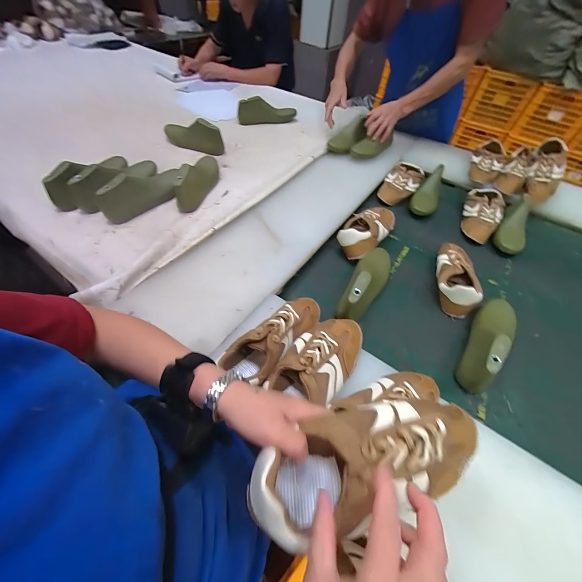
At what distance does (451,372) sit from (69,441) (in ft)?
2.041

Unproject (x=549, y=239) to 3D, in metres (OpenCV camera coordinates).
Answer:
(0.828, -0.167, 0.833)

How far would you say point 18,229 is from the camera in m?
0.657

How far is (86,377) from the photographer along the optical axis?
222mm

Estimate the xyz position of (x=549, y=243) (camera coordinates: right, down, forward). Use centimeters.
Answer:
(81.5, -15.1, 82.0)

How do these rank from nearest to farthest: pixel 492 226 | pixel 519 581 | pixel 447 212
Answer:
pixel 519 581, pixel 492 226, pixel 447 212

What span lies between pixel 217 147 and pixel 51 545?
976 millimetres

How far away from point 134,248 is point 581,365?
1.067m

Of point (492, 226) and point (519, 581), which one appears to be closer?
point (519, 581)

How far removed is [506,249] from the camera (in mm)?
769

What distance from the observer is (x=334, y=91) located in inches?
39.17

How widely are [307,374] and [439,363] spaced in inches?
12.97

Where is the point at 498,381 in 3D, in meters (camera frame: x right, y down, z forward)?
(0.437, 0.190, 0.546)

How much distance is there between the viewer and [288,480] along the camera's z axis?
0.866ft

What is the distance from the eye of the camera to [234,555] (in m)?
0.334

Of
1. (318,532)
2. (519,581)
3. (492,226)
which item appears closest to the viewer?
(318,532)

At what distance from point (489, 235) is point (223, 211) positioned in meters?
0.811

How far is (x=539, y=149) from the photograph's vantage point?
89.8cm

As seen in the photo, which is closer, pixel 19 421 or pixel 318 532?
pixel 19 421

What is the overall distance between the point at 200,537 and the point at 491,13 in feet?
4.868

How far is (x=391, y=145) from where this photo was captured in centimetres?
104.4

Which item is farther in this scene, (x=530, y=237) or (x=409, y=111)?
(x=409, y=111)

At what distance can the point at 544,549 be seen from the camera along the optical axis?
1.137 feet
